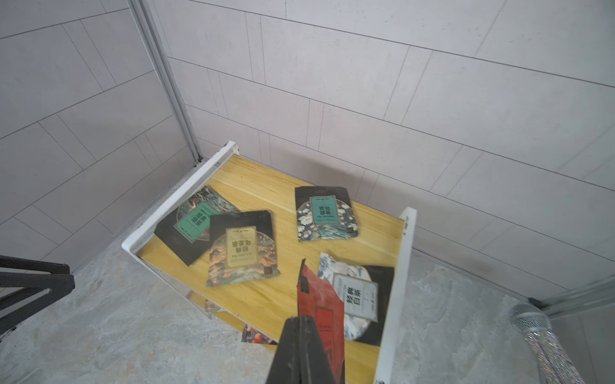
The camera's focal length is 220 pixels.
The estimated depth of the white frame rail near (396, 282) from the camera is 223 mm.
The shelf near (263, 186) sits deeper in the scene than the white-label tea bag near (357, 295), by 96 mm.
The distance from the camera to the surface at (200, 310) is 538 mm.
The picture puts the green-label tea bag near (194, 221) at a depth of 284 mm.
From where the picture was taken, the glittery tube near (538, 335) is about 349 mm away.
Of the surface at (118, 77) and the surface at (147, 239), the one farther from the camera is the surface at (118, 77).
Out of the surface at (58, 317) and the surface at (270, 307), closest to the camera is the surface at (270, 307).
